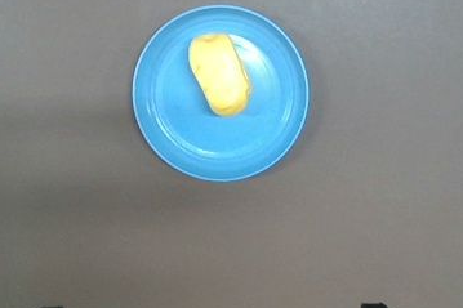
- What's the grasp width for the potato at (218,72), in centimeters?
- 5.0 cm
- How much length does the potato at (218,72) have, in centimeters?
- 9.1 cm
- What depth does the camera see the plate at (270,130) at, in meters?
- 0.578 m
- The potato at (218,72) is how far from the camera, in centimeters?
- 52.3 cm
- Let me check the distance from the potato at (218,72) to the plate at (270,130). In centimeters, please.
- 9.9 cm
